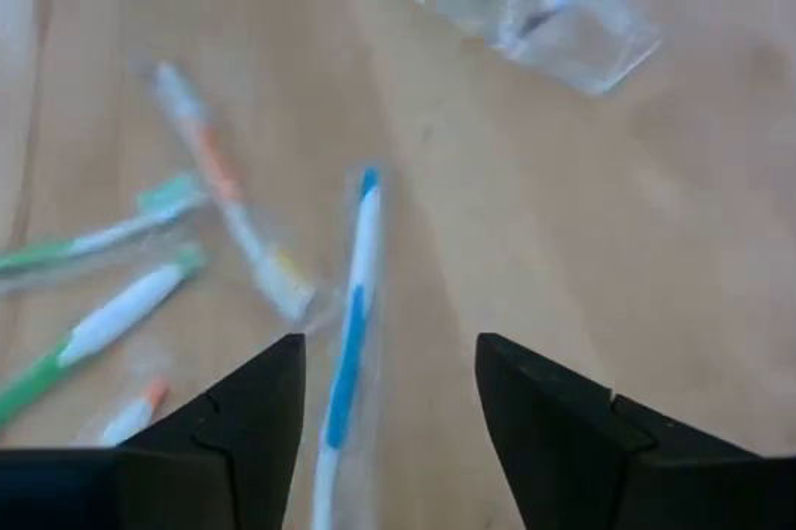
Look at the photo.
Operator: If the camera were level and pointing due south, would the orange-and-white toothbrush at (223, 187) be toward the west or east?
Robot: east
Operator: Sweeping a ruler's edge top-to-bottom across the picture, which object does it meet first, the orange-and-white toothbrush at (223, 187) or the wrapped blue-and-white toothbrush at (352, 321)?
Robot: the orange-and-white toothbrush
Operator: Cropping in from just one edge, from which edge, top or bottom, would the orange-and-white toothbrush at (223, 187) survive longer than the wrapped blue-and-white toothbrush at (352, 321)?
Robot: bottom
Operator: If a robot misplaced the wrapped blue-and-white toothbrush at (352, 321) onto the orange-and-white toothbrush at (223, 187)'s location, which direction in the image fixes it, left or right?
Robot: right
